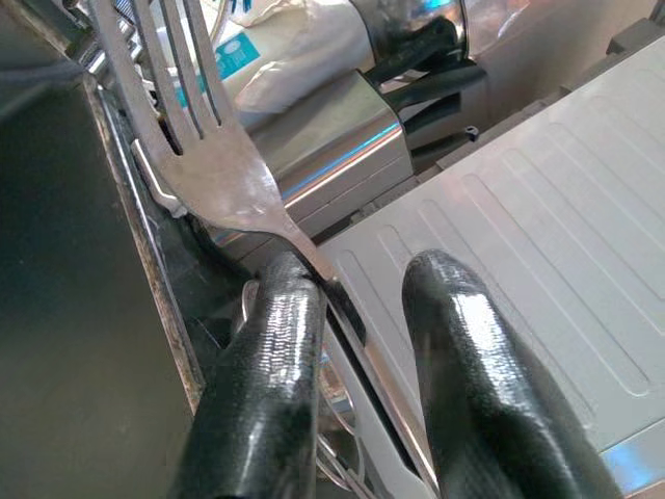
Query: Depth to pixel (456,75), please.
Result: The depth is 407 mm.
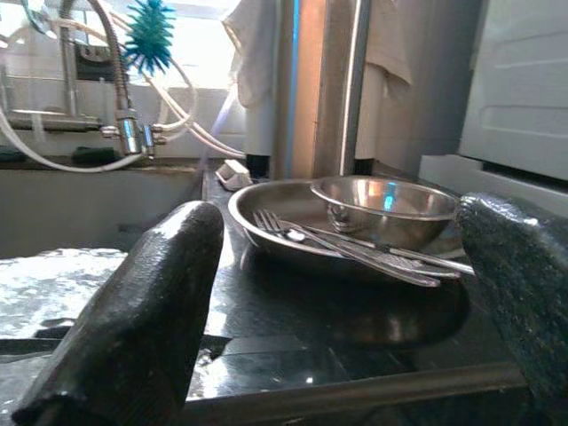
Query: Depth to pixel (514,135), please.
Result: The depth is 436 mm.
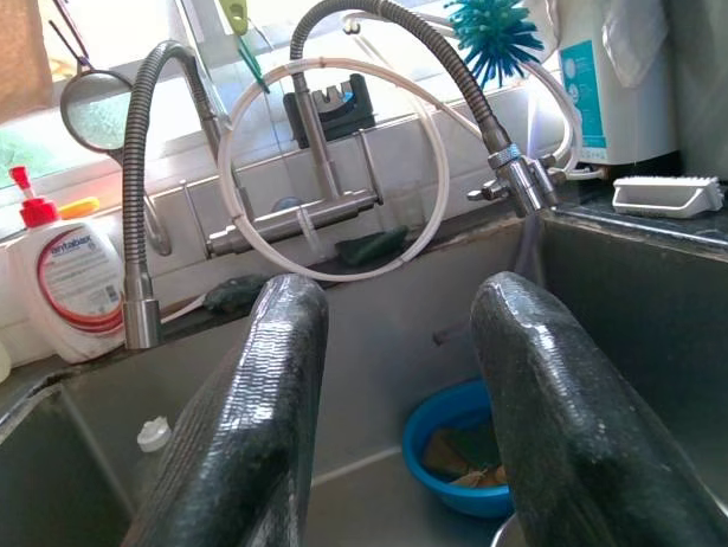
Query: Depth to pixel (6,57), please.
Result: The depth is 433 mm.
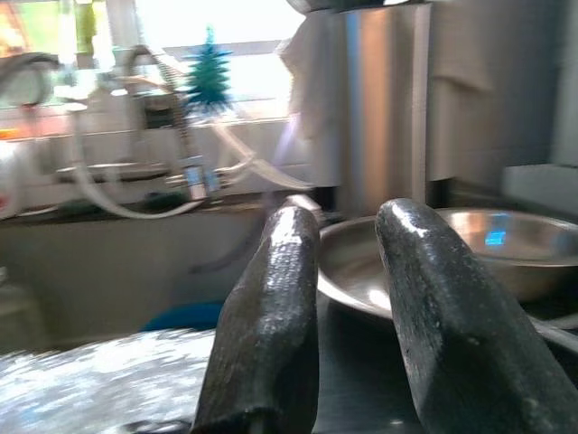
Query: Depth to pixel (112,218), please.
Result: The depth is 569 mm.
